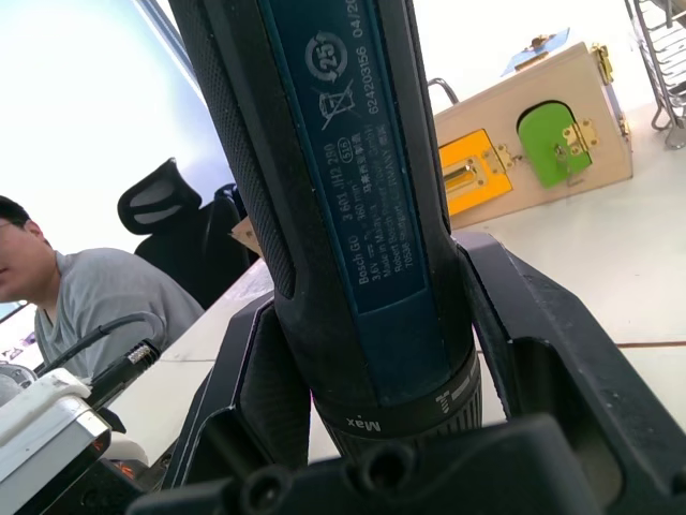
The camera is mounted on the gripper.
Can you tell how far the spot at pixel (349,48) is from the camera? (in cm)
5.6 centimetres.

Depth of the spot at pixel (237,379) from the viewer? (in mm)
64 millimetres.

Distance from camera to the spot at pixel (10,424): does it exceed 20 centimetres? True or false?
False.

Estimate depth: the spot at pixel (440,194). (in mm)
68 millimetres.

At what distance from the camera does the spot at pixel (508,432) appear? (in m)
0.047 metres.

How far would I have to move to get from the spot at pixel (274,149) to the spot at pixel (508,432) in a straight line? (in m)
0.046 metres.

